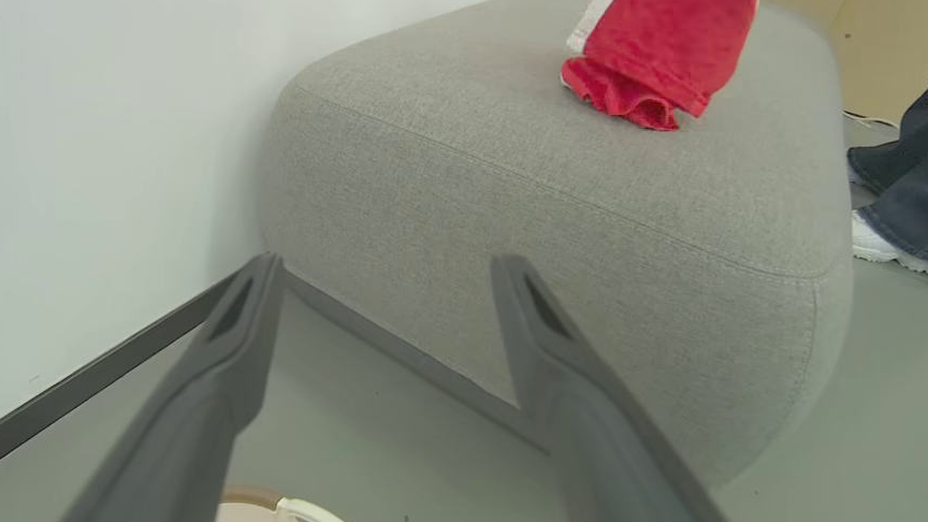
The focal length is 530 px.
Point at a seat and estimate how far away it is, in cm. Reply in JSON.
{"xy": [569, 178], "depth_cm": 41.5}
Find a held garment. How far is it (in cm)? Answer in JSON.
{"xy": [668, 5], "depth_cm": 41.6}
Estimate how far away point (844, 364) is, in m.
0.732
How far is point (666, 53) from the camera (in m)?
0.434
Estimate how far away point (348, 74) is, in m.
0.533
